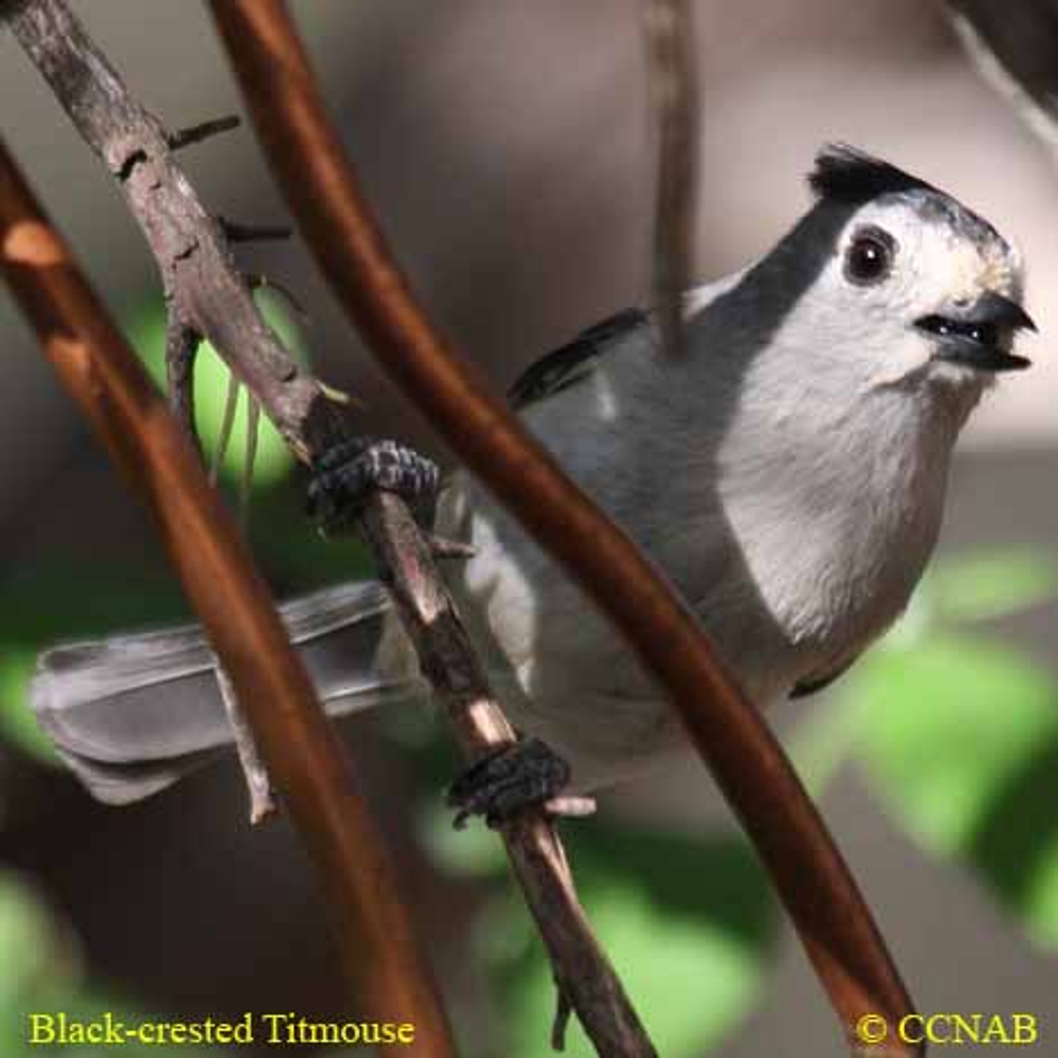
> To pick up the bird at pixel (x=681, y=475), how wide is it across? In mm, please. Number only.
51
